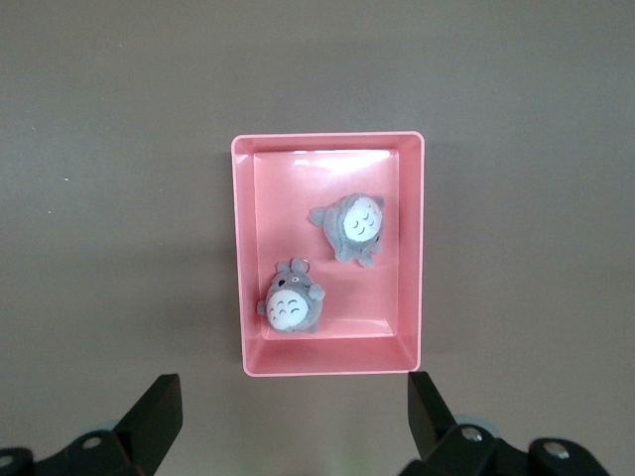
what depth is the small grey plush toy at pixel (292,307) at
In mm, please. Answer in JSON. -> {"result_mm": 536}
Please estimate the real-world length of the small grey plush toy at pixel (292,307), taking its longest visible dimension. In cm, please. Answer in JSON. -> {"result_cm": 11.2}
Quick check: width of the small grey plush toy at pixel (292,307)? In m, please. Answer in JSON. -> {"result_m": 0.079}
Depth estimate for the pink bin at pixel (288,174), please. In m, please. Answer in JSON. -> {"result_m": 0.581}
